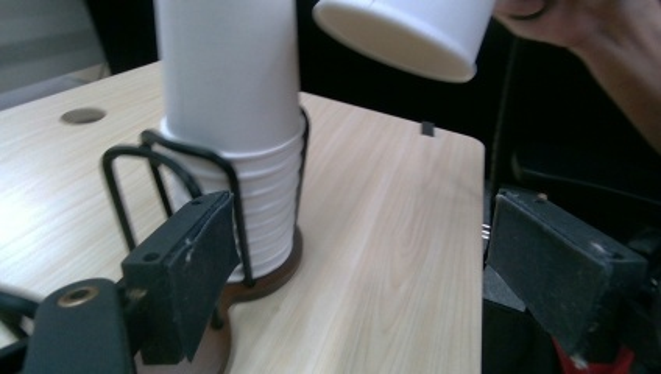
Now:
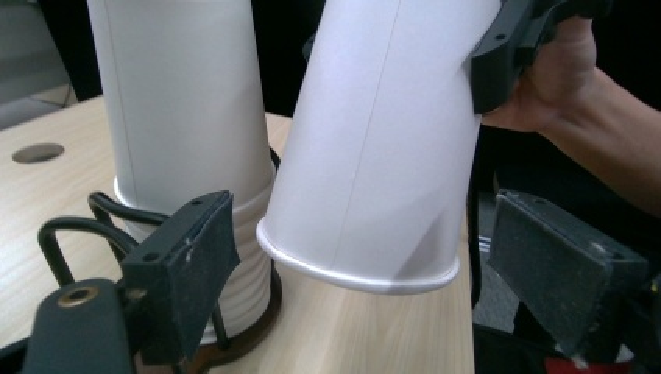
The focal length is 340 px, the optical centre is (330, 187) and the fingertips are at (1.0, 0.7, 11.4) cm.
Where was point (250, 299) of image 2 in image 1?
[276, 242]
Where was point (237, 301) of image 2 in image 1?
[265, 241]
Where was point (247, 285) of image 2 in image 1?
[273, 228]
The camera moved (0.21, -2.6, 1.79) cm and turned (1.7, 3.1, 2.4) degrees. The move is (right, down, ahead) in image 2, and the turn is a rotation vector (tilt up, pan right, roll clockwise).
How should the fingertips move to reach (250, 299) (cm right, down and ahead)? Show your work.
Match in image 1: (276, 242)
Lens distortion: small
Without the rotation = (276, 242) rotated by (-1.7, -3.1, -2.4) degrees = (259, 256)
Parallax in y = 256 − 299 = -43 px
Pixels from centre = 256 − 187 = 69 px
Depth = (focal length × move down − pixels from centre × move ahead) ÷ parallax = (340 × (-2.6) − 69 × 1.79) ÷ (-43) = (-884 − 123.51) ÷ (-43) = -1007.51 ÷ (-43) = 23.4 cm
Right of the camera = (x − centre x) × depth ÷ focal length = (250 − 330) × 23.4 ÷ 340 = -5.5 cm
Down from the camera = (y − centre y) × depth ÷ focal length = (299 − 187) × 23.4 ÷ 340 = 7.7 cm
Offset = (right, down, depth) − fingertips = (-5.5, 7.7, 23.4) − (1.0, 0.7, 11.4) = (-6.5, 7.0, 12.0) cm
Between the fingers? no
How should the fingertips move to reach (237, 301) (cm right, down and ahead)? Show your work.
Match in image 1: (265, 241)
Lens distortion: small
Without the rotation = (265, 241) rotated by (-1.7, -3.1, -2.4) degrees = (248, 255)
Parallax in y = 255 − 301 = -46 px
Pixels from centre = 255 − 187 = 68 px
Depth = (focal length × move down − pixels from centre × move ahead) ÷ parallax = (340 × (-2.6) − 68 × 1.79) ÷ (-46) = (-884 − 121.72) ÷ (-46) = -1005.72 ÷ (-46) = 21.9 cm
Right of the camera = (x − centre x) × depth ÷ focal length = (237 − 330) × 21.9 ÷ 340 = -6.0 cm
Down from the camera = (y − centre y) × depth ÷ focal length = (301 − 187) × 21.9 ÷ 340 = 7.3 cm
Offset = (right, down, depth) − fingertips = (-6.0, 7.3, 21.9) − (1.0, 0.7, 11.4) = (-7.0, 6.6, 10.5) cm
Between the fingers? no
